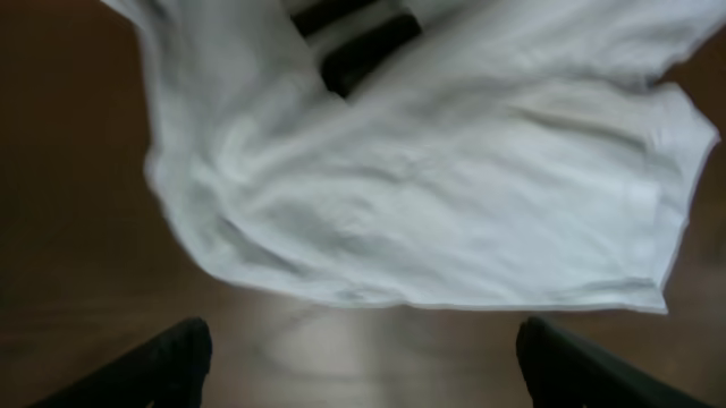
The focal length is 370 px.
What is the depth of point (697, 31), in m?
0.231
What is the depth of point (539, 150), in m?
0.232
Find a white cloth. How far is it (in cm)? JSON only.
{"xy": [480, 188], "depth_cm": 23.3}
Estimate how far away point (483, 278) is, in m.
0.244
